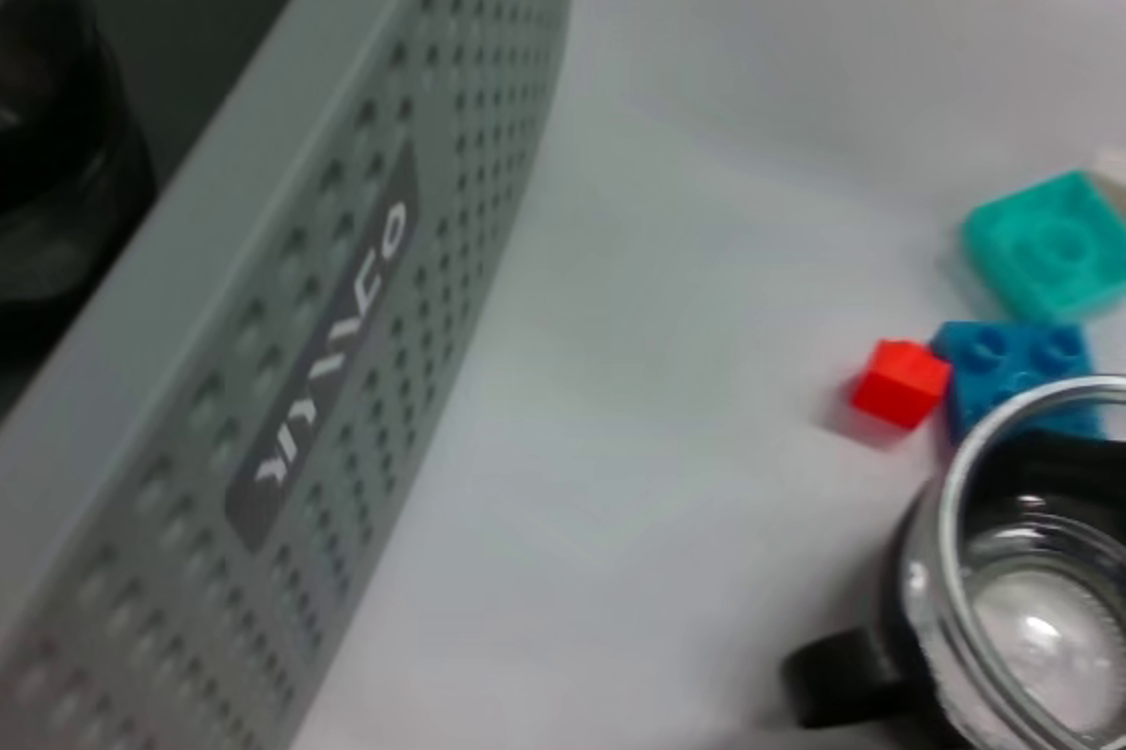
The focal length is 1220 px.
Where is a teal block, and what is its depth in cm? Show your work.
Pixel: (1048, 244)
Endpoints: (1027, 190), (1076, 316)
Size in pixels = sqrt((1076 - 1027)^2 + (316 - 190)^2) = 135 px
True size: about 3.3 cm
Distance from the camera = focal length * true size / size in pixels = 1220 * 3.3 / 135 = 29.8 cm
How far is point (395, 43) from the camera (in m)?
0.151
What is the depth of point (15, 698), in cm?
11.1
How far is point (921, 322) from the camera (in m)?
0.286
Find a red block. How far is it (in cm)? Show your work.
Pixel: (899, 389)
Endpoints: (885, 419), (922, 346)
Size in pixels = sqrt((922 - 885)^2 + (419 - 346)^2) = 82 px
True size: about 1.8 cm
Distance from the camera = focal length * true size / size in pixels = 1220 * 1.8 / 82 = 26.8 cm
